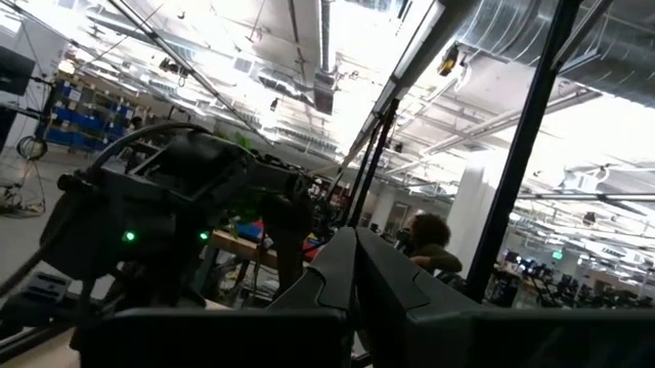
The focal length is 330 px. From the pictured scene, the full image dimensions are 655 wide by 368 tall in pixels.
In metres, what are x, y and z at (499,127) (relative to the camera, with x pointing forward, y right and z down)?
(4.147, 2.144, -0.750)

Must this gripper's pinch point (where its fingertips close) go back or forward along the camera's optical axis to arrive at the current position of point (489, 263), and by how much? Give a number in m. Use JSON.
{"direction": "forward", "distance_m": 0.613}

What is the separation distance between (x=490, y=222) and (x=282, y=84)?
4.929 m

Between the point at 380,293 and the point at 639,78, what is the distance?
3.032 meters

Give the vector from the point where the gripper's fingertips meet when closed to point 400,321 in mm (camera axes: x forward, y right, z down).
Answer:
(-47, 3, 6)

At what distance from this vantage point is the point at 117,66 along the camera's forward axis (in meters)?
5.208

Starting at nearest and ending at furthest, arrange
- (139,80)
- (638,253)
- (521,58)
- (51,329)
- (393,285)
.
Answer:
(393,285), (51,329), (521,58), (638,253), (139,80)

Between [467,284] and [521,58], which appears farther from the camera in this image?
[521,58]

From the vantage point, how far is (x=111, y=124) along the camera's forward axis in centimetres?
516.0

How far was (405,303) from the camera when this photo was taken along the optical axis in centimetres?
6.1

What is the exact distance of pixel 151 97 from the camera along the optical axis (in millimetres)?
5425

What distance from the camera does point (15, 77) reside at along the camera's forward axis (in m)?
3.450

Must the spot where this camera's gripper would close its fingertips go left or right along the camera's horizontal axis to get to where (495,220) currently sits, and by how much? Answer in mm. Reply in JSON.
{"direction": "right", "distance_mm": 356}

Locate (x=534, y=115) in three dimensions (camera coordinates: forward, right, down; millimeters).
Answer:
(736, 460, -161)

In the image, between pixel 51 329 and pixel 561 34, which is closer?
pixel 51 329

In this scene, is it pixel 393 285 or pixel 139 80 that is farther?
pixel 139 80

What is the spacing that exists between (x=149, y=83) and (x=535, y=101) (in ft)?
19.617

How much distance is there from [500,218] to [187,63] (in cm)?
564.0

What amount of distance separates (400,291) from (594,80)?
3.029 meters

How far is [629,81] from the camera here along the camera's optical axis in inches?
87.56

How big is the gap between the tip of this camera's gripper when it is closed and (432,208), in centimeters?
533.0

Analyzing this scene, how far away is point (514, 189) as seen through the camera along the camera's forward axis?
2.386ft

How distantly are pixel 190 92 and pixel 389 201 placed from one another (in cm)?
376.9

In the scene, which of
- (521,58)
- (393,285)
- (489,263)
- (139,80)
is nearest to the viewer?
(393,285)

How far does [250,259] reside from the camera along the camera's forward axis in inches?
70.21

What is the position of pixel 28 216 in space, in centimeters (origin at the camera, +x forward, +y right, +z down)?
(342.0, -314.8, 30.8)

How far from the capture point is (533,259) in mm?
4904
